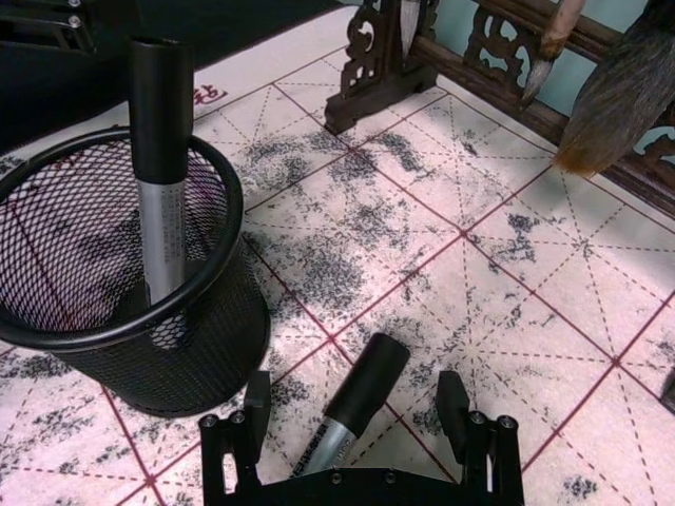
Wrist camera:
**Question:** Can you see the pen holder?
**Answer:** yes

